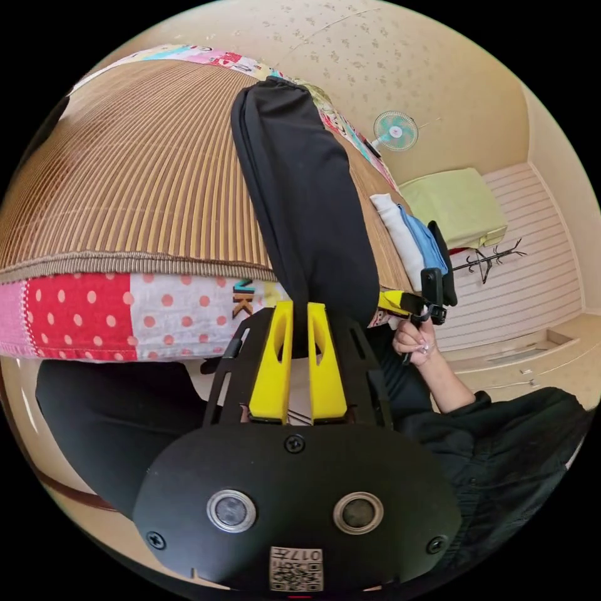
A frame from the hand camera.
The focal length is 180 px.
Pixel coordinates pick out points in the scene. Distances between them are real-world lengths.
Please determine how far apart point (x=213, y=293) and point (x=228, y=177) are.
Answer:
Approximately 14.6cm.
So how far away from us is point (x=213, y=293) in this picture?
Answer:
Approximately 14.6cm.
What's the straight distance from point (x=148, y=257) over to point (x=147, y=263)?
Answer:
Approximately 0.5cm.
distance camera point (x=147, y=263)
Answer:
Approximately 10.4cm.
